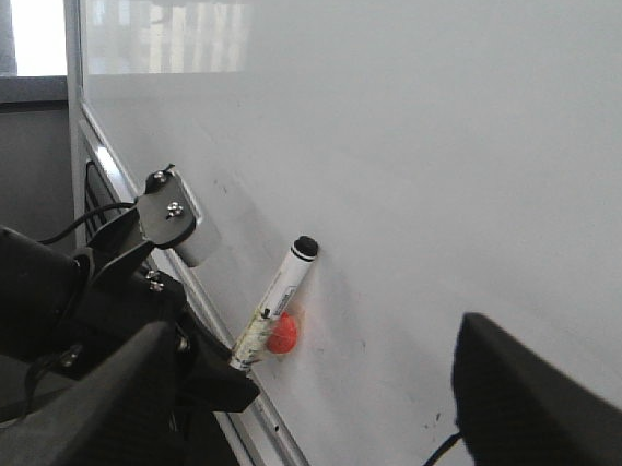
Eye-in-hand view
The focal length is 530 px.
How far is the pen at <277, 300> from where the picture was taken, in m? A rough figure will do.
0.33 meters.

How far is the spot at <271, 307> from where the picture was taken, in m? A rough figure will do.
0.33 meters.

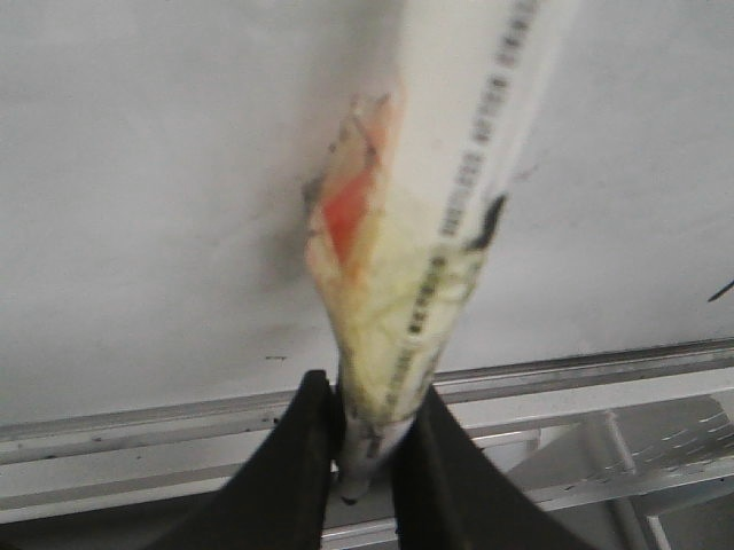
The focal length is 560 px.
How far is the pen at <442, 219> from where the picture was taken, in m? A rough figure will do.
0.07 meters.

How far is the spot at <20, 399> from where the picture was taken, in m? A rough figure will do.
0.14 meters.

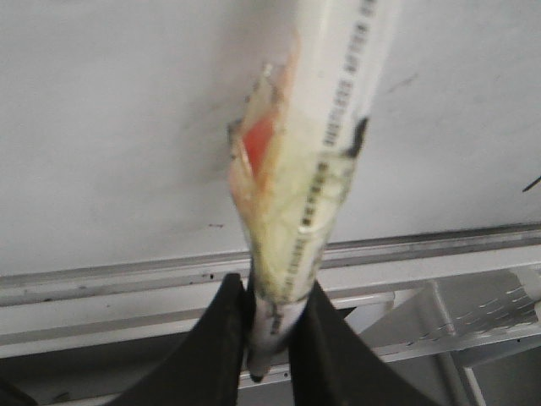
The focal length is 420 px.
How far is the pen at <325, 161> from where the picture was taken, in m? A rough figure will do.
0.07 meters.

How far is the spot at <374, 382> from where the picture was taken, in m? A rough figure will do.
0.07 meters.

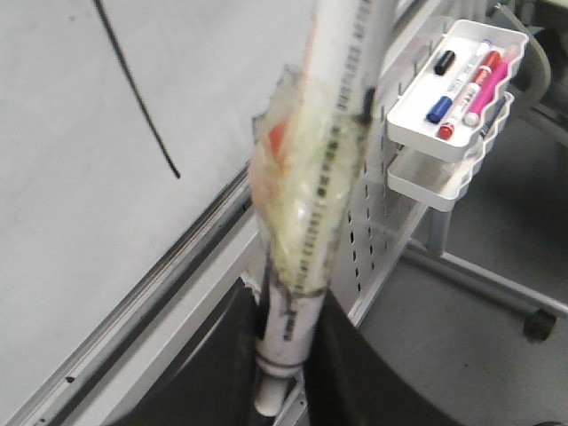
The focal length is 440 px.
How far is the caster wheel at <536, 325> from where the picture was taken, in m? A rough figure will do.
0.97 meters.

How far is the white tray at <401, 122> from where the picture was taken, in m? A rough figure will do.
0.47 meters.

